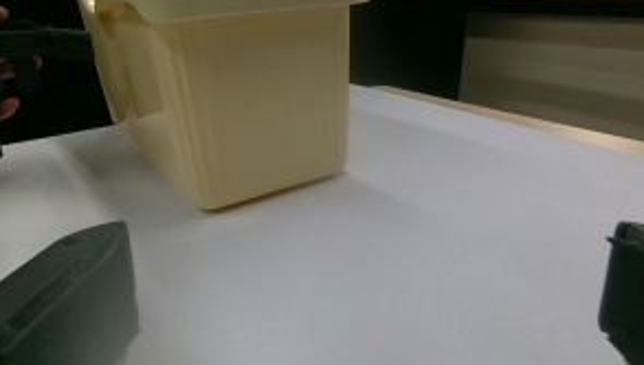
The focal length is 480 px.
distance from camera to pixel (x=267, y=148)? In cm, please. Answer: 35.1 centimetres
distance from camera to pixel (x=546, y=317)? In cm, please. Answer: 22.8 centimetres
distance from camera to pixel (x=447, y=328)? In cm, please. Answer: 22.5 centimetres
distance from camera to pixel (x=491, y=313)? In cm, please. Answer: 23.4 centimetres
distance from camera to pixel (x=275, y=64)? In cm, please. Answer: 33.1 centimetres
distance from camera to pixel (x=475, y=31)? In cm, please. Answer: 160.4 centimetres
